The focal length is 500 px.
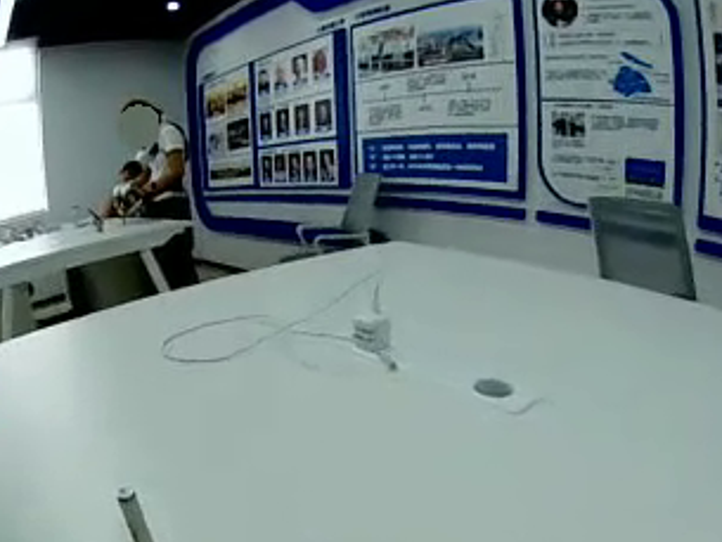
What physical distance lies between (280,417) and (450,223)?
7.801 ft

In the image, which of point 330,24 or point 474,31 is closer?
point 474,31

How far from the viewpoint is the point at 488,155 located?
244.5 centimetres

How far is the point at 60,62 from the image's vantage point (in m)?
3.872

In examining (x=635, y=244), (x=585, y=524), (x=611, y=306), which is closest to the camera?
(x=585, y=524)

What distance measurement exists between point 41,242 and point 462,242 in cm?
240.8

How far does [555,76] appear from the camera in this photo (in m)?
2.081

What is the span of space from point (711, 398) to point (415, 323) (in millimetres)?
403

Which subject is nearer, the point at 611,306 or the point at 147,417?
the point at 147,417

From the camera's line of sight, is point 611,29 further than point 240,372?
Yes

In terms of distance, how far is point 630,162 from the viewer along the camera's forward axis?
1903mm

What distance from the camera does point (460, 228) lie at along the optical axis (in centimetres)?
266.7

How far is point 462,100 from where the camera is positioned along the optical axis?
2.489m

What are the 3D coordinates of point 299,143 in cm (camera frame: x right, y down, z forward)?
(-44.2, -94.8, 356.4)

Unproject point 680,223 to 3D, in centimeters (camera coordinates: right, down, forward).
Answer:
(106.4, -21.2, 143.6)

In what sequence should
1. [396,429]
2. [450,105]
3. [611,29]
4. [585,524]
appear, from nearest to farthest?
[585,524] < [396,429] < [611,29] < [450,105]

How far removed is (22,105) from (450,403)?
487.8 centimetres

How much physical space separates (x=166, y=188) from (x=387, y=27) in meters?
1.582

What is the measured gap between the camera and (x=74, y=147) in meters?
4.096

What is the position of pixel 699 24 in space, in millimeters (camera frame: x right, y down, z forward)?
(1347, -1104, 1524)

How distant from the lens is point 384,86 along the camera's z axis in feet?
9.392

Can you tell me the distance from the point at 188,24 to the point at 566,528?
17.907ft

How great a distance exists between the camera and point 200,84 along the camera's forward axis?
452.6cm
